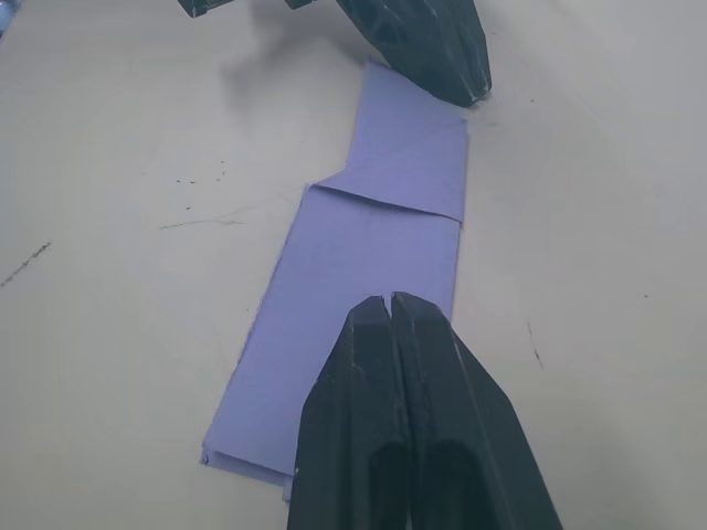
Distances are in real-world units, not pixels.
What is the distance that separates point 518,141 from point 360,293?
8.0cm

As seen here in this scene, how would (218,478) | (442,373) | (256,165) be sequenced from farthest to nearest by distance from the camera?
(256,165) > (218,478) > (442,373)

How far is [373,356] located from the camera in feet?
0.229

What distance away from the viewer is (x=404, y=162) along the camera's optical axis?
0.132 meters

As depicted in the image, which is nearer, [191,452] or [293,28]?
[191,452]

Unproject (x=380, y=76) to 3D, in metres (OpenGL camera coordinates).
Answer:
(0.010, 0.069, -0.161)

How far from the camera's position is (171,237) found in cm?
12.5

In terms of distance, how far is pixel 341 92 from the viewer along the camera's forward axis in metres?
0.157

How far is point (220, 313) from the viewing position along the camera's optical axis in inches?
4.35

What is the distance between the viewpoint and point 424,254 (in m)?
0.117

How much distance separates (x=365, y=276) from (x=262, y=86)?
94 mm

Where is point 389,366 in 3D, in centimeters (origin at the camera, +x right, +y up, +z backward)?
(0.6, -1.6, -6.8)

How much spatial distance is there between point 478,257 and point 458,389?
0.200 ft

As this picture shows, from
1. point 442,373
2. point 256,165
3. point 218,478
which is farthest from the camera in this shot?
point 256,165

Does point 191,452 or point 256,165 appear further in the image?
point 256,165

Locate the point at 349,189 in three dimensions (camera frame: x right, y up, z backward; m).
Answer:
(-0.001, 0.021, -0.126)

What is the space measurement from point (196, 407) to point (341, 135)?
0.309ft

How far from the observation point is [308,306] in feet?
0.358

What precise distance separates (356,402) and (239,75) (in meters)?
0.147

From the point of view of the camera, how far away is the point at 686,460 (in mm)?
95

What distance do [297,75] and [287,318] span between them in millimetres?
103

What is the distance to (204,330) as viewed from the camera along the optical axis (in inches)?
4.27
